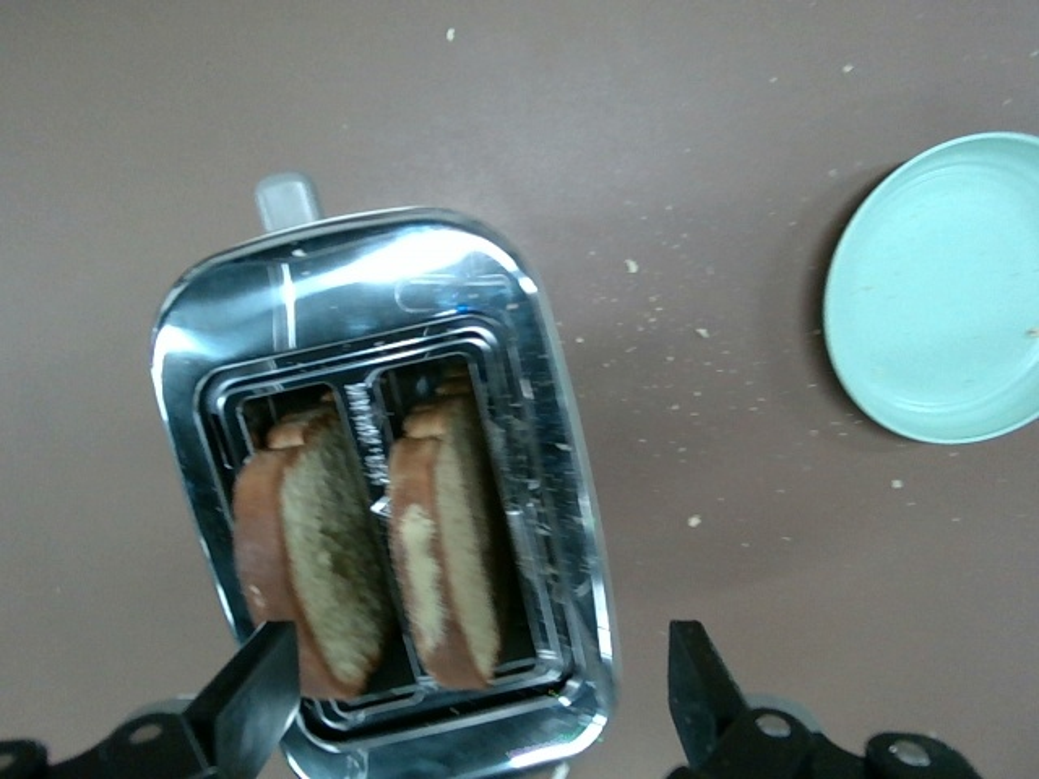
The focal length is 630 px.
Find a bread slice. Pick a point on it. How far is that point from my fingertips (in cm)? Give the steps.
Where the fingertips would meet: pixel (485, 634), depth ≈ 16.4 cm
Bread slice: pixel (309, 567), depth ≈ 22.3 cm
Ahead = object depth − fingertip depth = 22.3 − 16.4 = 5.9 cm
Right of the fingertips ≈ -6.6 cm
Down from the fingertips ≈ -0.2 cm
Total distance = √(ahead² + right² + down²) = √(5.9² + (-6.6)² + (-0.2)²) = 8.9 cm
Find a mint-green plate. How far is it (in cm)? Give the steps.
Location: (932, 284)
Opposite edges: (931, 150), (931, 440)
Span in pixels = 440 − 150 = 290 px
Real span ≈ 19.0 cm
Distance = focal length × real span / span in pixels = 630 × 19.0 / 290 = 41.3 cm
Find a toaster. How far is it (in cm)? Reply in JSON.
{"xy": [359, 309], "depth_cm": 22.4}
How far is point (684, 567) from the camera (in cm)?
45.5
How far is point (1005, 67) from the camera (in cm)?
39.8
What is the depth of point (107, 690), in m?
0.447
